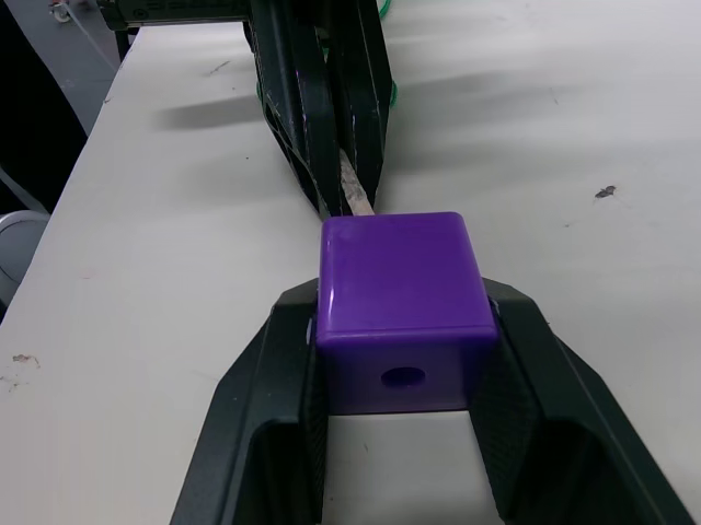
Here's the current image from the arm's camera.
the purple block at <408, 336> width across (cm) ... 3
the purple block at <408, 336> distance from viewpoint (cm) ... 7
